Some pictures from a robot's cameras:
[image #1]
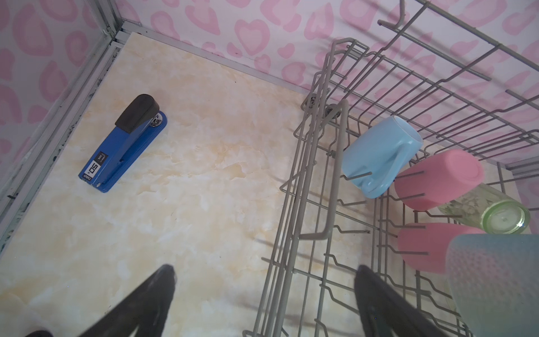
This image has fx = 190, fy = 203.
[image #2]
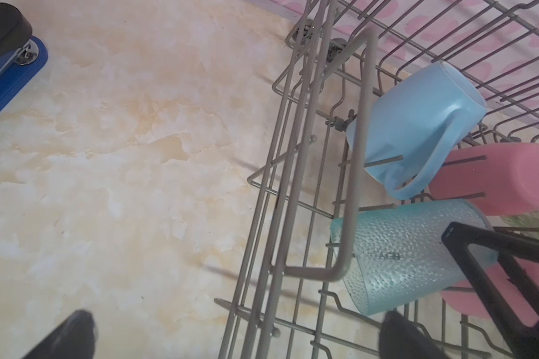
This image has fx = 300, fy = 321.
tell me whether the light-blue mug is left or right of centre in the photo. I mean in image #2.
right
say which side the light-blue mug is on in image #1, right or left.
right
